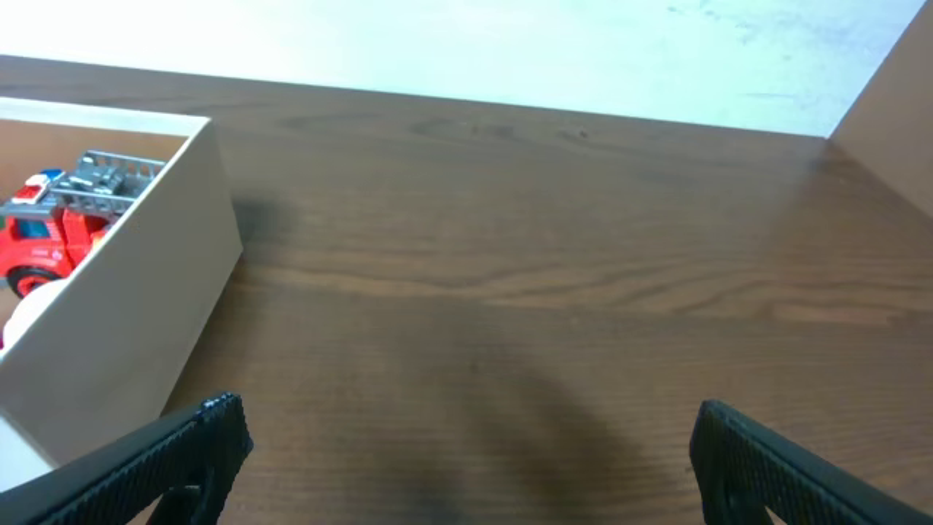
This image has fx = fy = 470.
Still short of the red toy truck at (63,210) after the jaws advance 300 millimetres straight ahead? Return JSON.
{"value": false}

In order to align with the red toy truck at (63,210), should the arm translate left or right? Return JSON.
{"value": "left"}

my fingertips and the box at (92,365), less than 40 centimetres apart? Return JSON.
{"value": true}

